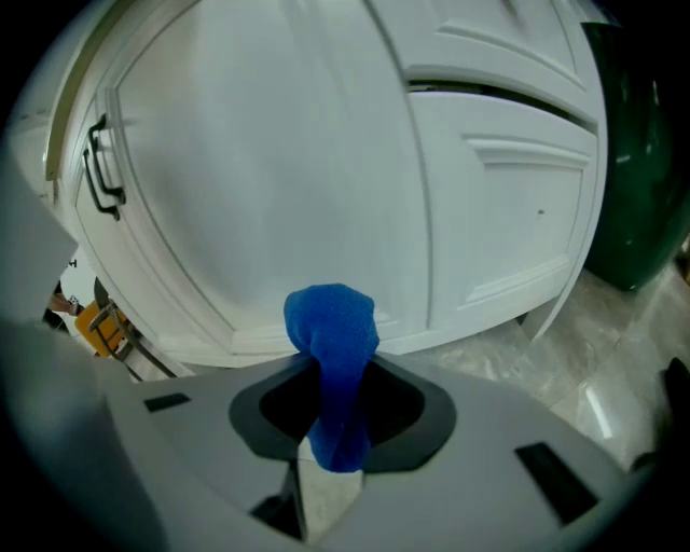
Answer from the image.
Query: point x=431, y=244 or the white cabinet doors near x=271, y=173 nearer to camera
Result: the white cabinet doors near x=271, y=173
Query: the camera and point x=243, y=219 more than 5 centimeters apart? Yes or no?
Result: yes
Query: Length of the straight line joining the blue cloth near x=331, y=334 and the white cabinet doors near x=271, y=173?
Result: 11.2 centimeters
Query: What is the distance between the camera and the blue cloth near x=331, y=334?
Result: 8.1 centimeters
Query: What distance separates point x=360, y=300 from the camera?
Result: 9.2 centimeters
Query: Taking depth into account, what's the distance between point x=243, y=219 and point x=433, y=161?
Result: 15.0 centimeters
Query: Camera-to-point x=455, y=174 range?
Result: 9.7 centimeters
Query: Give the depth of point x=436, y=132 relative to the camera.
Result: 8.1 centimeters
